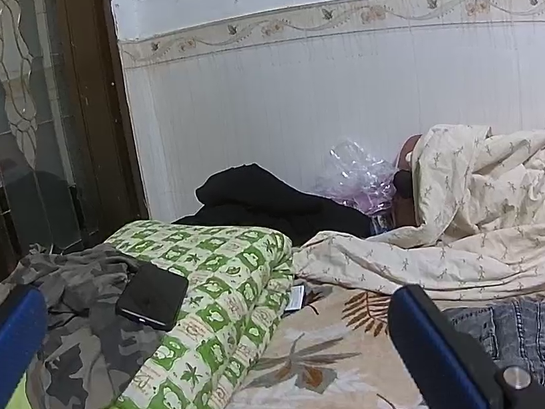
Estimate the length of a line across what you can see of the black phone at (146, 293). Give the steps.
True size ~ 7.3 cm
Opposite edges: (126, 285), (180, 308)
Size in the image = sqrt((180 - 126)**2 + (308 - 285)**2) = 59 px
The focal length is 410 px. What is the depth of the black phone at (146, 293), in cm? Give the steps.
Distance = focal length * true size / size in the image = 410 * 7.3 / 59 = 50.7 cm
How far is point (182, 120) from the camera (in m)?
1.363
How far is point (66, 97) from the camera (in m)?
1.139
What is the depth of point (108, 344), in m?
0.402
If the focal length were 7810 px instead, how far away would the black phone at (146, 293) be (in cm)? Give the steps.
Distance = focal length * true size / size in the image = 7810 * 7.3 / 59 = 966.3 cm
